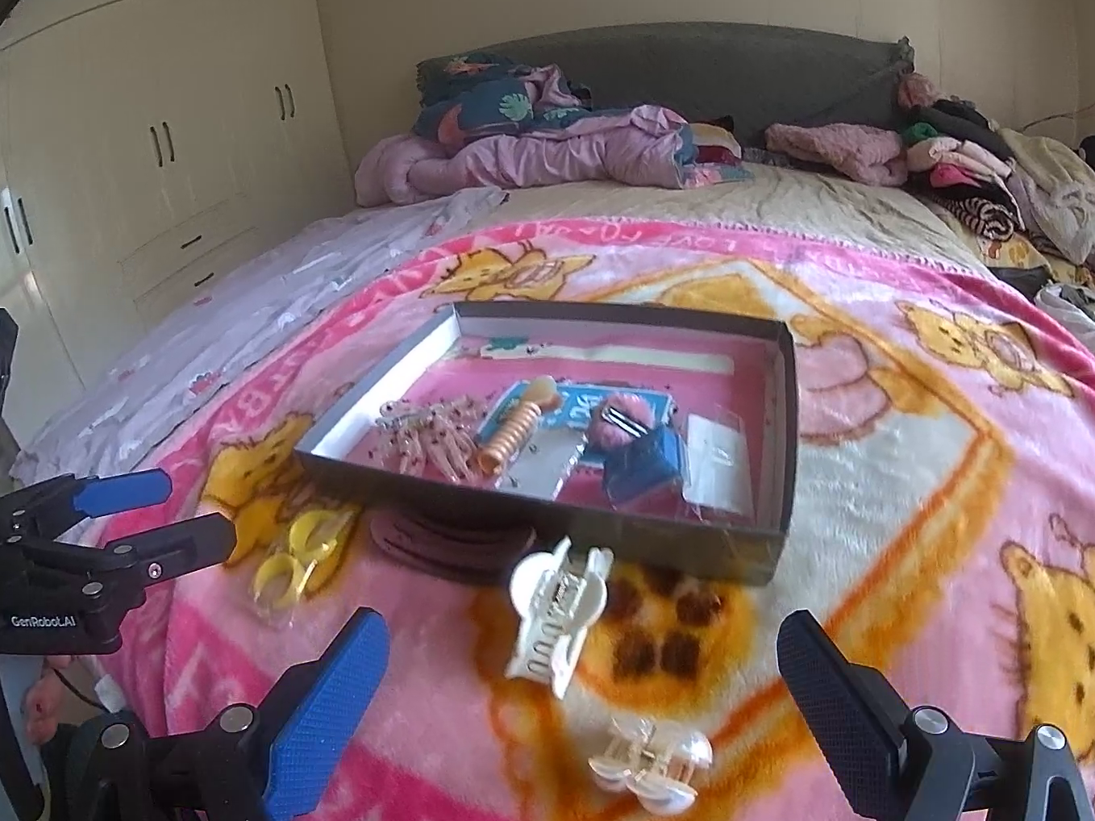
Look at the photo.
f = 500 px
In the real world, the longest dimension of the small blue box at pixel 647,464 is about 45 mm.
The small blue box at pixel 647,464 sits 250 mm from the camera.
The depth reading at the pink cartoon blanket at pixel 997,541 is 221 mm.
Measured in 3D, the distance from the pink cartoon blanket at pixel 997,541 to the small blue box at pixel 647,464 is 225 mm.
